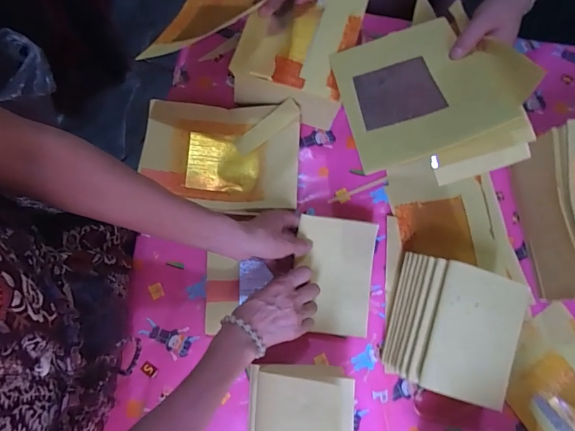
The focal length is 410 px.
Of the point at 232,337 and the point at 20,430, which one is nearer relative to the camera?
the point at 20,430

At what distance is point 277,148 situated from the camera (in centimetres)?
60.8

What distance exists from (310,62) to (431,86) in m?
0.181

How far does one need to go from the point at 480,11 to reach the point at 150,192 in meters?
0.421

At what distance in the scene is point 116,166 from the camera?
40.5 centimetres

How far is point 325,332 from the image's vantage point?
569 millimetres

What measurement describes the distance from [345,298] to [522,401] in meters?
0.287

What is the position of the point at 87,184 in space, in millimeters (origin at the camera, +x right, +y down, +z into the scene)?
(-191, -29, 390)

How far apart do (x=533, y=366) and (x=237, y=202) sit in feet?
1.592

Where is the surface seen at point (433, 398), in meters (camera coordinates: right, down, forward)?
(0.207, 0.259, 0.580)

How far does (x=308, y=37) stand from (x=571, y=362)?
1.970 feet

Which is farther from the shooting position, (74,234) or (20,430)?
(74,234)

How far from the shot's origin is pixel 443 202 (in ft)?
2.088

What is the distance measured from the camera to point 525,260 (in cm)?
63.9

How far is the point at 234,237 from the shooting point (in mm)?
473

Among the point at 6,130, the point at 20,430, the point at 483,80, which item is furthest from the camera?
the point at 483,80

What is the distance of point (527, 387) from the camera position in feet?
1.906

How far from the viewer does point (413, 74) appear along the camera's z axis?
0.488m

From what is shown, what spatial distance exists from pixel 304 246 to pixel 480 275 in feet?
0.732

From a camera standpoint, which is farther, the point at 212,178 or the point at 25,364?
the point at 212,178

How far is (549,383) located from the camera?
58.7 centimetres

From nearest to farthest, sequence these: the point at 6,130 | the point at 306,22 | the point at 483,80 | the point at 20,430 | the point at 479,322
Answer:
the point at 20,430, the point at 6,130, the point at 483,80, the point at 479,322, the point at 306,22

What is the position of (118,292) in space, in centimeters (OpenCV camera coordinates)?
(-21.1, 9.5, 50.5)
